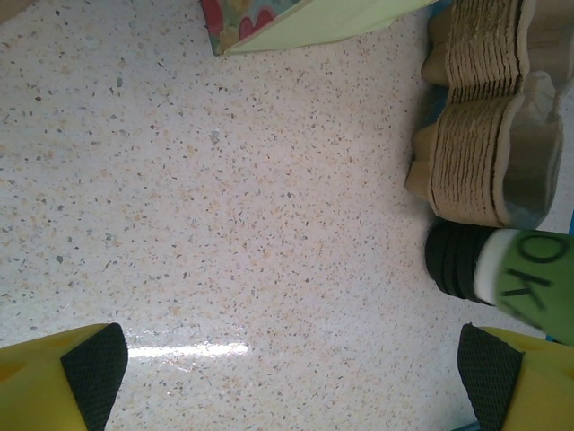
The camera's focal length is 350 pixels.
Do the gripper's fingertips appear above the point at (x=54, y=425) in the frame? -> Yes.
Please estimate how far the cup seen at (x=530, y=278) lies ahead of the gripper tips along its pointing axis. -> The fingertips would draw level with the cup seen at (x=530, y=278) after a forward move of 14.5cm.
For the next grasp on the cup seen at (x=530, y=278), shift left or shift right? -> Compared with the jaws, the cup seen at (x=530, y=278) is off to the right.
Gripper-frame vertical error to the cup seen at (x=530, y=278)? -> In the tool frame, the vertical correction needed to align with the cup seen at (x=530, y=278) is 8.7cm down.
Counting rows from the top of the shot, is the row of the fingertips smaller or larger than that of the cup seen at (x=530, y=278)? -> The row number is larger for the fingertips.
